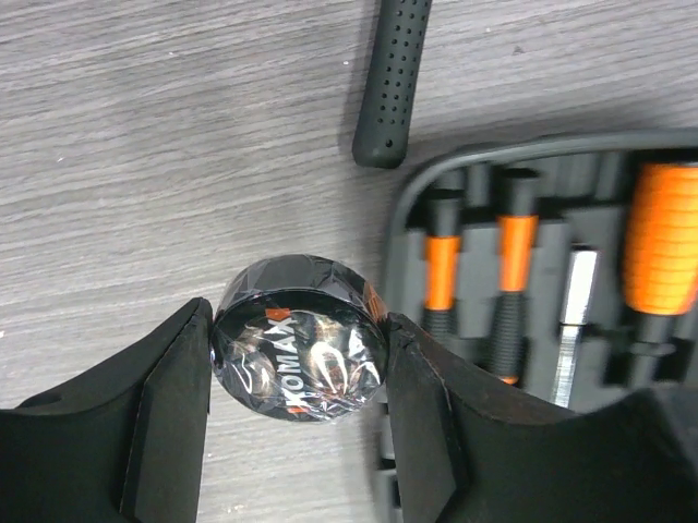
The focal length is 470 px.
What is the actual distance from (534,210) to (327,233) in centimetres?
8.5

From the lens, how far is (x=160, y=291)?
21.1cm

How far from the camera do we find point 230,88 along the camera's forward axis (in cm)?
18.1

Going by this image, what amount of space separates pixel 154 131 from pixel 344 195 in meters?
0.082

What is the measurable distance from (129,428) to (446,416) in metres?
0.053

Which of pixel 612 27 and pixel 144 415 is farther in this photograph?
pixel 612 27

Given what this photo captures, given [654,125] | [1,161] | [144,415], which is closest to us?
[144,415]

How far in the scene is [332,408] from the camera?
5.03 inches

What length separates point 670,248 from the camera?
0.191 m

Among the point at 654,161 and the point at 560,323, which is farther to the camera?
the point at 560,323

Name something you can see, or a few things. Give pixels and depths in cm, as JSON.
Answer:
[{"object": "black perforated rubber handle", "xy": [395, 76], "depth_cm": 17.2}, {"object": "black shrink-wrapped tape roll", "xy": [300, 338], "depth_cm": 12.0}]

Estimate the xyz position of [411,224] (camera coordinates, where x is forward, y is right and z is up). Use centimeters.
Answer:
(19.8, 2.5, 1.5)

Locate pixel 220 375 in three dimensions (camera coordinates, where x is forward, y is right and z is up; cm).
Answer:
(12.7, -3.6, -3.1)

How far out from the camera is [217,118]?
185mm

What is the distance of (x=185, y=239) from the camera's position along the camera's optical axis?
203 mm

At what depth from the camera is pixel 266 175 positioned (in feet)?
0.642

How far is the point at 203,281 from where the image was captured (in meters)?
0.211

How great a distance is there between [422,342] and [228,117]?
0.409ft
